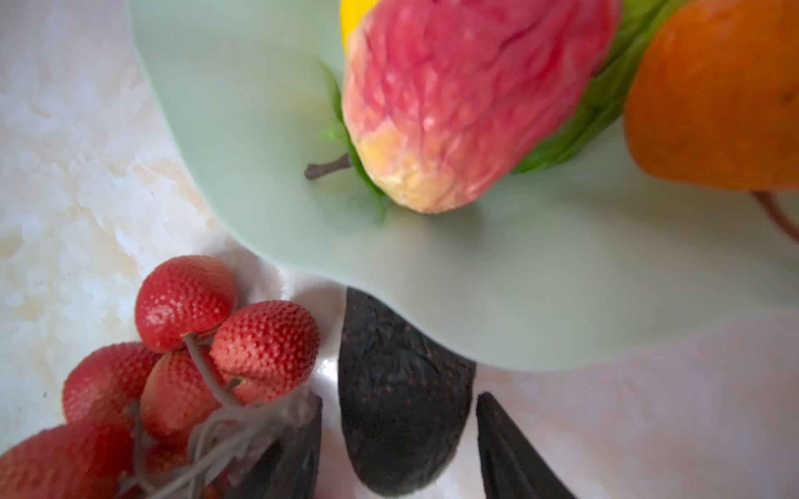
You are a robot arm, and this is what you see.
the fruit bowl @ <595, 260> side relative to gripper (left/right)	right
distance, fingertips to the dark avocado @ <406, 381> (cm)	2.1
